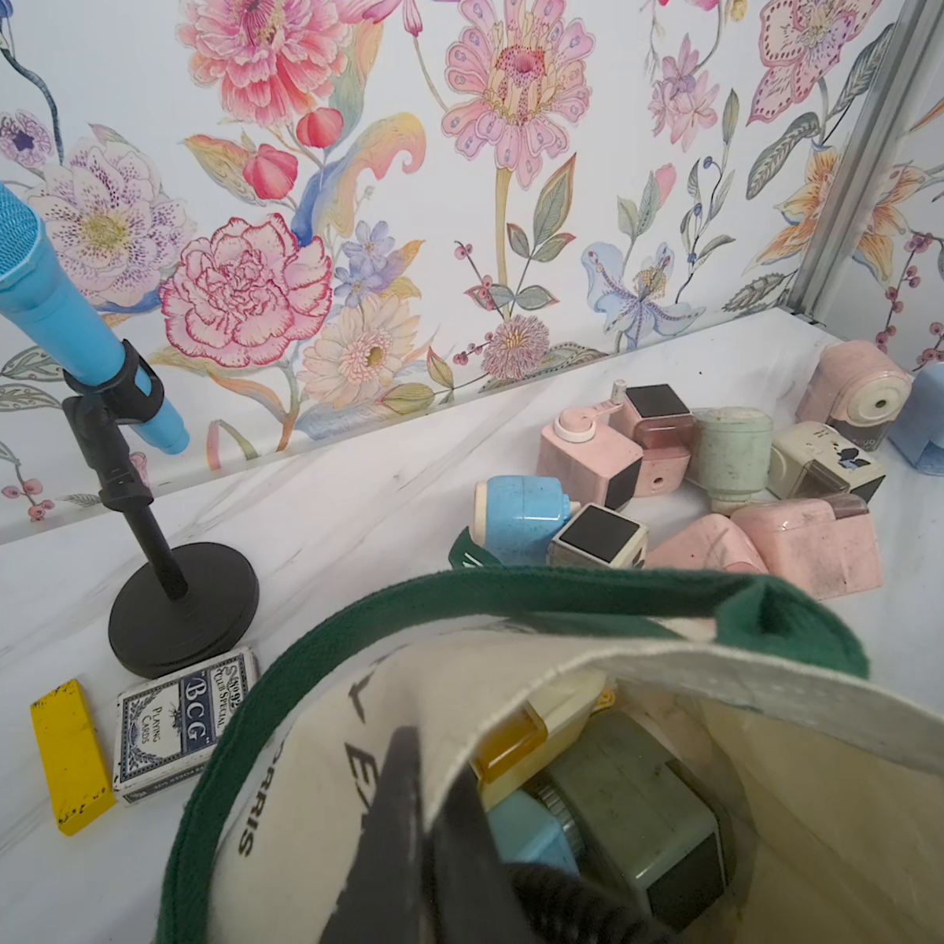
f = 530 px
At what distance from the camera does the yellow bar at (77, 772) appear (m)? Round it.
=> It's about 0.33 m away.
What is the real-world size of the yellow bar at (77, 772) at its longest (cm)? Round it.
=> About 9 cm, I think.
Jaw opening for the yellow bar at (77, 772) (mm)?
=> 36 mm, roughly.
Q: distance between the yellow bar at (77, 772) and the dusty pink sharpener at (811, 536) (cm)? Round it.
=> Around 50 cm, point to point.
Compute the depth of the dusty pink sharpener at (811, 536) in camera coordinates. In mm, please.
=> 365 mm.
